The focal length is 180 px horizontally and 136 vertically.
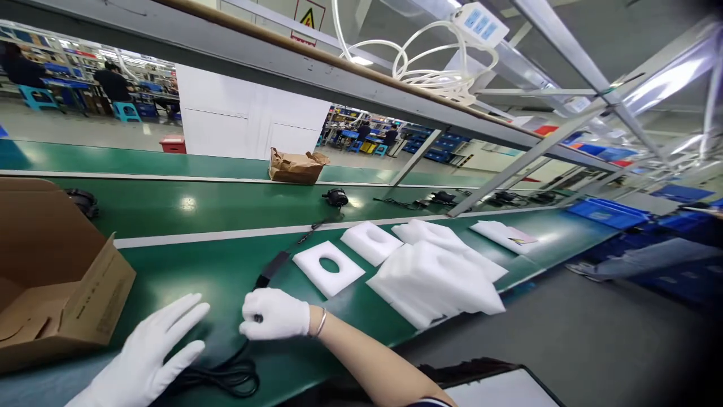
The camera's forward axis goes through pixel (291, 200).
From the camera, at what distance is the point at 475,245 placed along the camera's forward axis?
2.855ft

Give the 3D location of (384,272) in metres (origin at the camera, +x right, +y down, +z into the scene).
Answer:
(0.243, 0.249, 0.460)

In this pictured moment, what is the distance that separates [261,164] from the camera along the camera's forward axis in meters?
1.340

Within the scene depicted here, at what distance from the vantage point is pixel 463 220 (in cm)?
103.8

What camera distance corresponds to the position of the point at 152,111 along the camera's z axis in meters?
3.846

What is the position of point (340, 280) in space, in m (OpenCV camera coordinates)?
(0.124, 0.271, 0.446)

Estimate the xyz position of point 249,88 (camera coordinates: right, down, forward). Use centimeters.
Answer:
(-35.4, -124.7, 147.9)

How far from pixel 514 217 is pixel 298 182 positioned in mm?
1913

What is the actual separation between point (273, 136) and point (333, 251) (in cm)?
174.3

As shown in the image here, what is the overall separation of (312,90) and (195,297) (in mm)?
833

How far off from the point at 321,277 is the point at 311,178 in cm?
68.8

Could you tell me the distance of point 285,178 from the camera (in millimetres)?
961

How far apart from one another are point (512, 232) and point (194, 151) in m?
2.576

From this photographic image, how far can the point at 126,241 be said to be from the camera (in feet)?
1.636

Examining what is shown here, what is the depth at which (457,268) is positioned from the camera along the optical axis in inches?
15.80

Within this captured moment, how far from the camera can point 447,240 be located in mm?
618

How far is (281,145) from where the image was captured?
1905mm

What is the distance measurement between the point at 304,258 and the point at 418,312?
0.304 m

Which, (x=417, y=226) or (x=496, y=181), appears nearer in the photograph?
(x=417, y=226)
